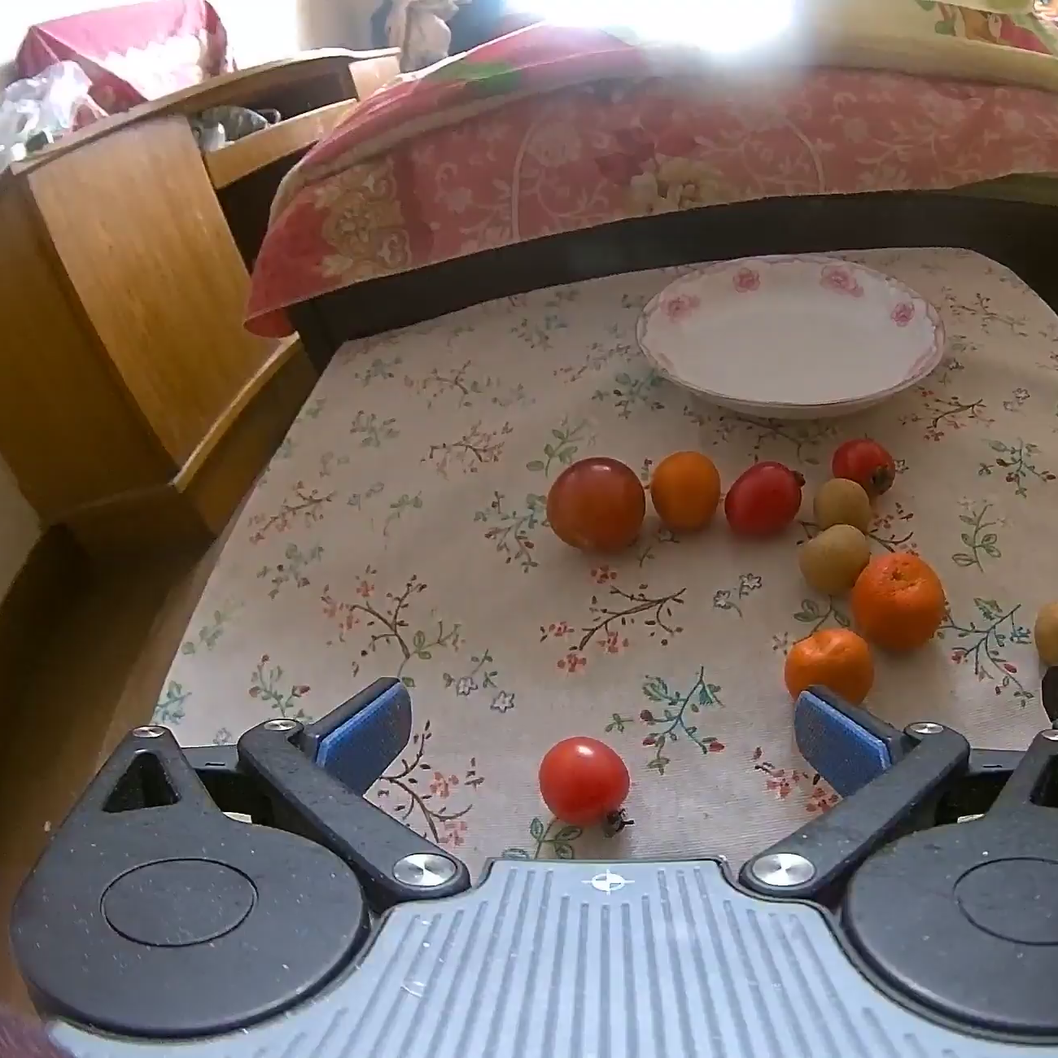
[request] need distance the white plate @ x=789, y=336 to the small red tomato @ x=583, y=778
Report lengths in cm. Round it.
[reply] A string stretched from the white plate @ x=789, y=336 to the small red tomato @ x=583, y=778 would measure 30 cm.
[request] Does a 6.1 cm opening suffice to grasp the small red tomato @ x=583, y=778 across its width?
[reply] yes
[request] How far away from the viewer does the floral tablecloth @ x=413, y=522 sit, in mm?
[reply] The camera sees the floral tablecloth @ x=413, y=522 at a depth of 310 mm.
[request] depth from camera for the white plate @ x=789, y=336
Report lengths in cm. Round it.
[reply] In camera coordinates, the white plate @ x=789, y=336 has a depth of 36 cm.
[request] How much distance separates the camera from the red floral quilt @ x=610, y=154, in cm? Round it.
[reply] The range from the camera to the red floral quilt @ x=610, y=154 is 40 cm.
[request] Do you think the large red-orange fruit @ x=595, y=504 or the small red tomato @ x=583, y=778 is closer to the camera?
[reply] Depth-wise, of the large red-orange fruit @ x=595, y=504 and the small red tomato @ x=583, y=778, the nearer is the small red tomato.
